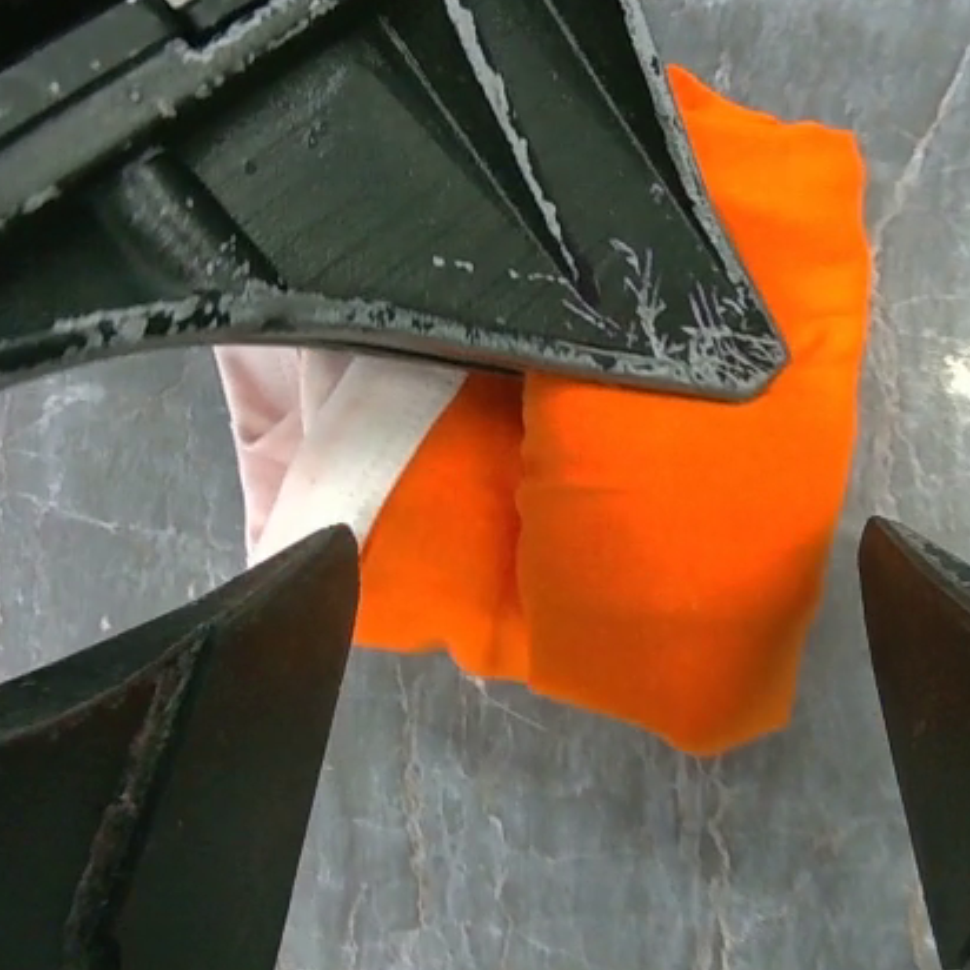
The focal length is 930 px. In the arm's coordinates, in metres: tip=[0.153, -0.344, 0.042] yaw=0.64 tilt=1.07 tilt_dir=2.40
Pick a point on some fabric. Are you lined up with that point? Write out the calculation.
Fabric: at (610, 549)
Going straight down, the gripper lands at: (610, 549)
Error right in the image ≈ 0.004 m
Error up in the image ≈ -0.001 m
Image right, in the arm's axes = (cos(yaw), sin(yaw)) = (cos(0.64), sin(0.64)) = (0.802, 0.597)
Image up, in the arm's axes = (-sin(yaw), cos(yaw)) = (-0.597, 0.802)
Move = error right × image right + error up × image up = 0.004 × (0.802, 0.597) + (-0.001) × (-0.597, 0.802) = (0.004, 0.002) m
Goal = tip + move = (0.153, -0.344) + (0.004, 0.002) = (0.157, -0.342) m
Distance to move = √(0.004² + 0.002²) = 0.004 m
Lined up (within 0.02 m)? 0.004 < 0.02, so yes
